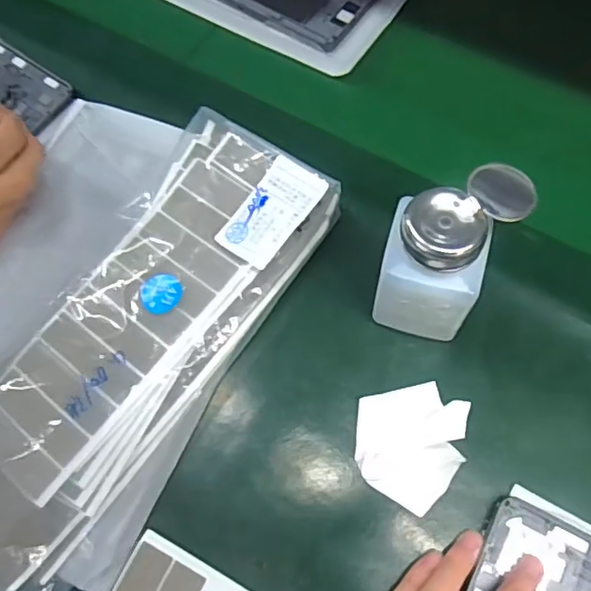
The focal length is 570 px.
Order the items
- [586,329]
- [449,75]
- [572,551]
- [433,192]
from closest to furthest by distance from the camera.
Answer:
[433,192]
[572,551]
[586,329]
[449,75]

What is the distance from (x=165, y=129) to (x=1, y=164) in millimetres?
115

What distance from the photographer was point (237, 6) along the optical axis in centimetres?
47.2

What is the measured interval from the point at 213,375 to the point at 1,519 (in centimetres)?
13.7

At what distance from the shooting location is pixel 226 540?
1.069 ft

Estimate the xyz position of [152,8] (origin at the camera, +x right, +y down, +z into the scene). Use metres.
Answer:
(-0.119, -0.239, 0.475)

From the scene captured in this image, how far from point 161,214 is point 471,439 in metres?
0.238

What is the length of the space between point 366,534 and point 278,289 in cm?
15.2

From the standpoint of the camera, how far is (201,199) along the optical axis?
0.368 m

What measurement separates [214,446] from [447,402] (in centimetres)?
14.3

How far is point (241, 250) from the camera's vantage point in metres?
0.350

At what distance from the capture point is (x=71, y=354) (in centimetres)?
33.7

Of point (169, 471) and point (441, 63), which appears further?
point (441, 63)

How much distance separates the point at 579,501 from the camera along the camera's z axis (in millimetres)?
324

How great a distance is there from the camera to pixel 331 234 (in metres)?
0.380

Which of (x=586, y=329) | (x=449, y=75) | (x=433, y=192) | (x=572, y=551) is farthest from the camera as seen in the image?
(x=449, y=75)

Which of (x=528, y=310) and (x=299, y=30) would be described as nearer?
(x=528, y=310)

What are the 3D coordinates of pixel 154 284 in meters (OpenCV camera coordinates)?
(-0.087, -0.007, 0.351)

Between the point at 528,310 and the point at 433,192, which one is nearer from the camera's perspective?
the point at 433,192

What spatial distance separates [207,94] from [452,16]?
0.293 metres

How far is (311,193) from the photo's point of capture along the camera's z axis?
1.163ft

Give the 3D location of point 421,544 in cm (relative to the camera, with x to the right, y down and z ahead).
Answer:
(6.9, 13.8, 31.5)

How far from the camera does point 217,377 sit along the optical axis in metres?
0.348
